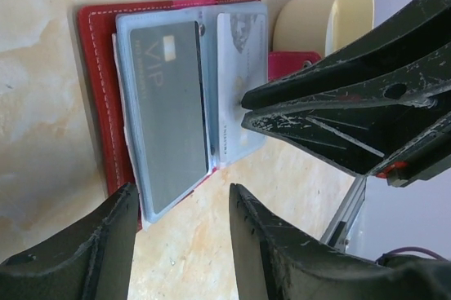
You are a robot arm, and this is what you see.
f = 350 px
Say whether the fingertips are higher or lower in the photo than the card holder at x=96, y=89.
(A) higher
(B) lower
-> (B) lower
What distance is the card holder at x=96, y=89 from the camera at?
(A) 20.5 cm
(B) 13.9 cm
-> (B) 13.9 cm
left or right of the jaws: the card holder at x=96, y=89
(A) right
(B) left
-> (B) left
